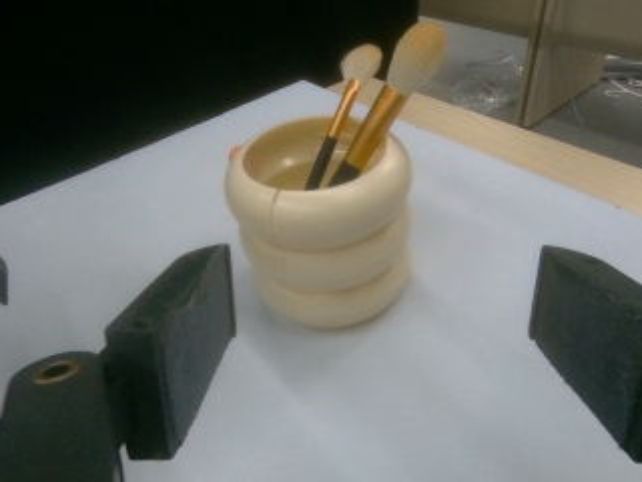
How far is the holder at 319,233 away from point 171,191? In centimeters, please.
23.6 cm
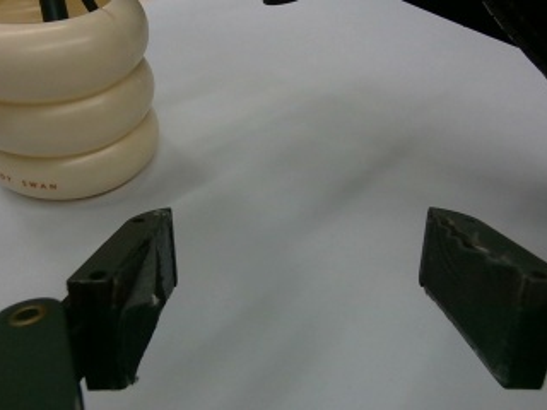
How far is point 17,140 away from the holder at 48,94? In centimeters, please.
3.1 cm
